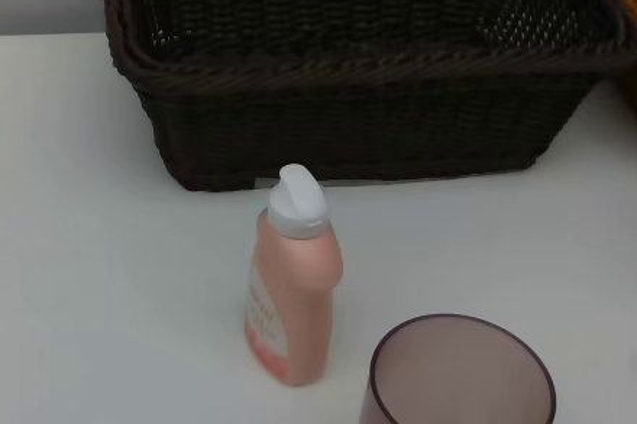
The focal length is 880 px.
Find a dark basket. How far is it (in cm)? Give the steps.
Location: (358, 120)
Opposite edges: (125, 76), (605, 76)
Size in the image = 605 - 125 = 480 px
Physical size: about 26.1 cm
Distance = focal length * physical size / size in the image = 880 * 26.1 / 480 = 47.9 cm
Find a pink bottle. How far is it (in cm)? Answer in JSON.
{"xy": [291, 293], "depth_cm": 41.5}
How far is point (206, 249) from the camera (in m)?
0.528
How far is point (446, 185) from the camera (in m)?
0.565
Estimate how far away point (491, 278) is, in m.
0.514
